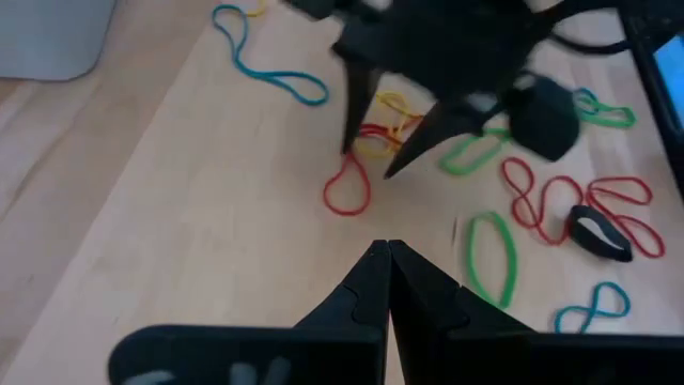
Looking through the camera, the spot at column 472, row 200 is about 0.276 m away.
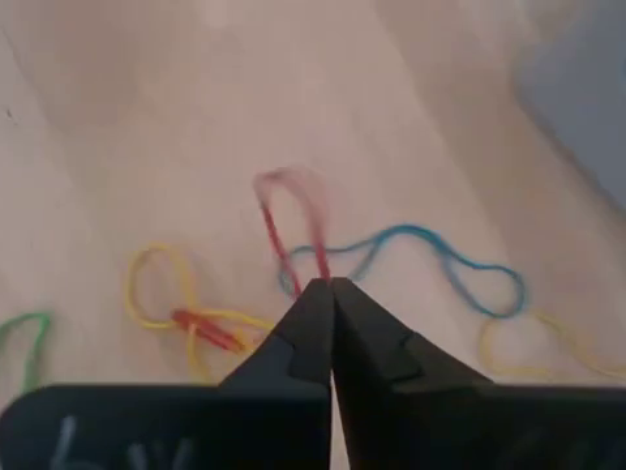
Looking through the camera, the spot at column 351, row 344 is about 0.079 m away.
